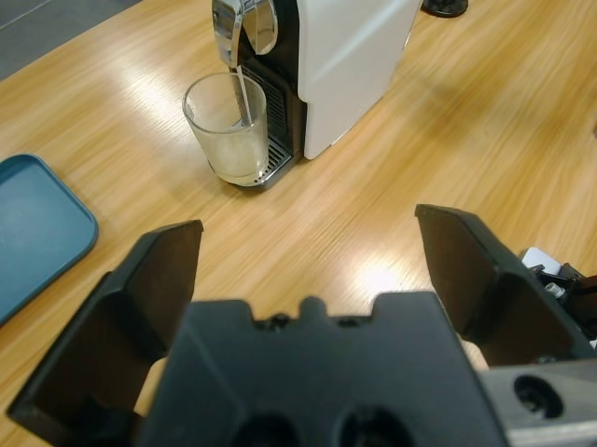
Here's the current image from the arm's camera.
The distance between the lens and point (381, 43) is 0.29 meters.
Measured from the camera, the closer of point (491, 28) and point (315, 159) is point (315, 159).
The range from the camera to point (502, 327) is 0.08 meters.
Point (124, 165) sits 0.34 meters from the camera.
Seen from the camera, point (28, 140) lies at a depth of 0.34 meters.
